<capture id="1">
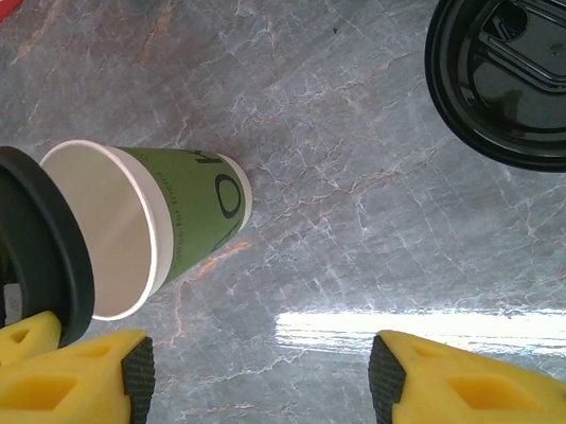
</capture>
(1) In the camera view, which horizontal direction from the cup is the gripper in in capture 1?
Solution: Right.
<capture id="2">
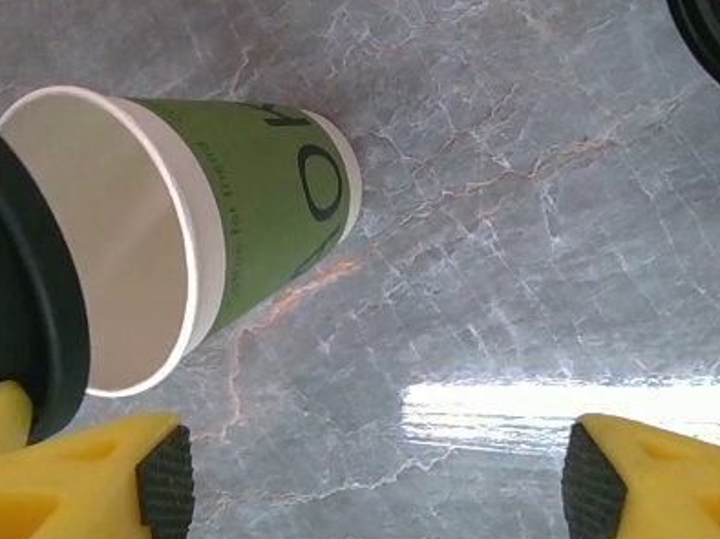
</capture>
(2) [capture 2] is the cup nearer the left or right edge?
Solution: Left.
